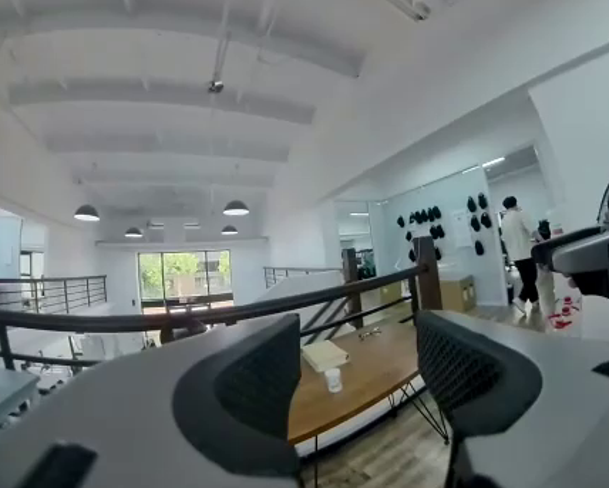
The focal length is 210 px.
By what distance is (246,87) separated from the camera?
9.128ft

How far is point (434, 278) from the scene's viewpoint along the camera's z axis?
1.757 metres

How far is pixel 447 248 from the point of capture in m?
3.334

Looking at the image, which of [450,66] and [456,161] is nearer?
[450,66]

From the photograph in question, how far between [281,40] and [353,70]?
1.018 m

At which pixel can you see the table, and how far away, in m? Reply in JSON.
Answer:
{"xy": [364, 377], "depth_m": 0.783}

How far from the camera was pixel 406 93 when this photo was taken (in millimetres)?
1628

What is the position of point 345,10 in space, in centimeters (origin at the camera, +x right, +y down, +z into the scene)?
(26.2, -239.1, 143.5)

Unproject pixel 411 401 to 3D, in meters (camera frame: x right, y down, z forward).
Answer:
(0.723, 1.228, 1.331)

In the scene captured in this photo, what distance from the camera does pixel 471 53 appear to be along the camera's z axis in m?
0.923

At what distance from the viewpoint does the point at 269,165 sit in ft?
17.395

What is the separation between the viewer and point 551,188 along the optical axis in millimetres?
1584

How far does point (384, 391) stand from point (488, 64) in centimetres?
208.5

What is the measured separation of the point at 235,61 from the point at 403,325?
11.201 feet

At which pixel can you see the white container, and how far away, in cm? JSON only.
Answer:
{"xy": [333, 380], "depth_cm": 73.4}

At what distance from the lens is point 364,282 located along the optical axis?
147.8 centimetres

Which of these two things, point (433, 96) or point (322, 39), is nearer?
point (433, 96)

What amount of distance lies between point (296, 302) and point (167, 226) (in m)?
5.715

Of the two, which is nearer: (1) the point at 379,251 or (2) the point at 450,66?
(2) the point at 450,66
